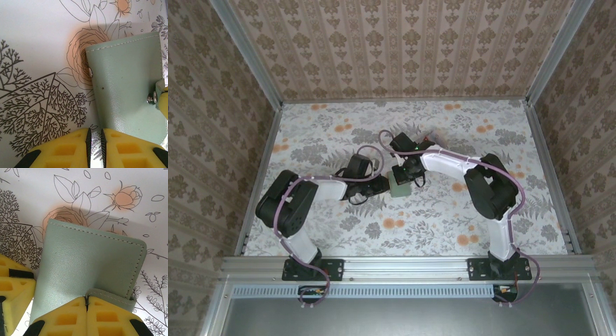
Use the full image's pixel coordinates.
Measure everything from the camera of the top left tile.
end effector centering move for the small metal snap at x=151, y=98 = right 44mm, then up 14mm
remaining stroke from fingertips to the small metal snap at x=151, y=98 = 24mm
